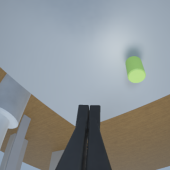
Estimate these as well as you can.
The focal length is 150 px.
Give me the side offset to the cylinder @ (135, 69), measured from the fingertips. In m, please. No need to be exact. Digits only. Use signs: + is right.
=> 0.05
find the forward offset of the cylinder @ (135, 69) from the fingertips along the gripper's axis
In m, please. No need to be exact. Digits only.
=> 0.06
